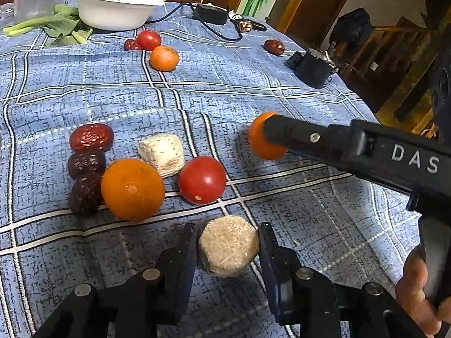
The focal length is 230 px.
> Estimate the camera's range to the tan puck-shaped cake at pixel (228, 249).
Close to 10.6 centimeters.
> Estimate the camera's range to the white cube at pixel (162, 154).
Close to 13.7 centimeters.
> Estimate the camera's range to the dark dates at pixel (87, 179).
Close to 11.7 centimeters.
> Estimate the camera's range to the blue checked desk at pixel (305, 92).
Close to 32.1 centimeters.
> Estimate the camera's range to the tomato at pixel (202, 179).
Close to 13.6 centimeters.
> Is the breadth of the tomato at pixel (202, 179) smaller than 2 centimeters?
nope
